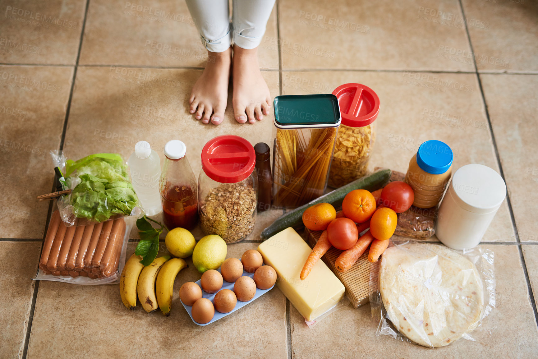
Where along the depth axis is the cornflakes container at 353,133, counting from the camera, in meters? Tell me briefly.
Maybe 1.195 m.
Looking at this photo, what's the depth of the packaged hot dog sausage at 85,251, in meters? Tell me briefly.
Close to 1.127 m.
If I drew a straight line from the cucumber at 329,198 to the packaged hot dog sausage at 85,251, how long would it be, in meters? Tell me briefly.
Around 0.482 m, point to point.
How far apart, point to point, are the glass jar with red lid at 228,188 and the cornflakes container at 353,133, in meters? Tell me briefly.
About 0.270 m, straight-line.
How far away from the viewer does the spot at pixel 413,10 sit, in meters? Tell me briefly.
1.659 m or so.
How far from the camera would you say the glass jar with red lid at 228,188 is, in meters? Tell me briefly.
1.153 m from the camera.
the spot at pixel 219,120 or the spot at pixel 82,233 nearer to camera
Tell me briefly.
the spot at pixel 82,233
